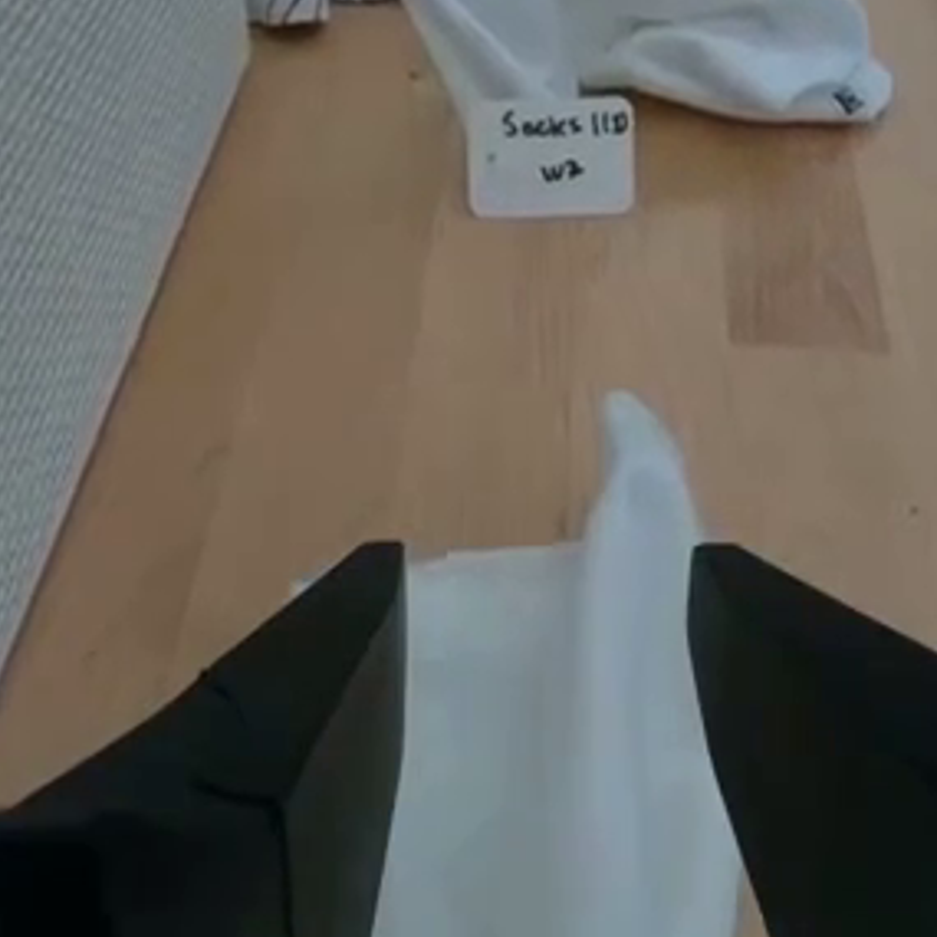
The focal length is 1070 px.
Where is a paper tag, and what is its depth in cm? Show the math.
Location: (553, 149)
Opposite edges: (468, 156), (632, 156)
Size in pixels = 632 - 468 = 164 px
Real size: about 4.9 cm
Depth = focal length * real size / size in pixels = 1070 * 4.9 / 164 = 32.0 cm
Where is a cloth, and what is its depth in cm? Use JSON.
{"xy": [560, 4], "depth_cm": 32.2}
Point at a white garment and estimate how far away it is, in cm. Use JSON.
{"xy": [560, 876], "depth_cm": 18.7}
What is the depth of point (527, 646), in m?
0.229
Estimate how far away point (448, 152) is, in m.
0.335
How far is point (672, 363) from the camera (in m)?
0.279
